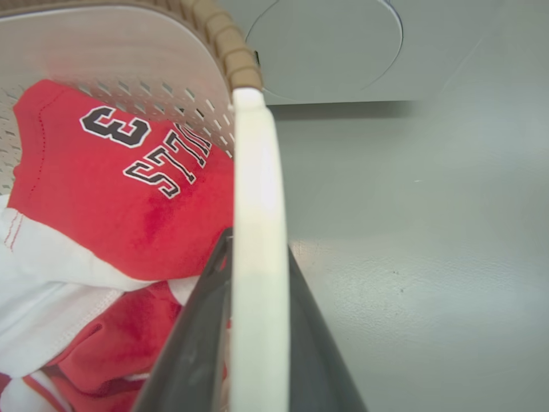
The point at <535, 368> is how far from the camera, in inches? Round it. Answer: 7 in
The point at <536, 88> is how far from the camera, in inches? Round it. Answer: 9 in
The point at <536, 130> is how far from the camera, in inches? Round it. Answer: 9 in
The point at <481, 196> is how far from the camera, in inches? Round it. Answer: 8 in
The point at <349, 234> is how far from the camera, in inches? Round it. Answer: 9 in
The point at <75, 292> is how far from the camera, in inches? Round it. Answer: 5 in
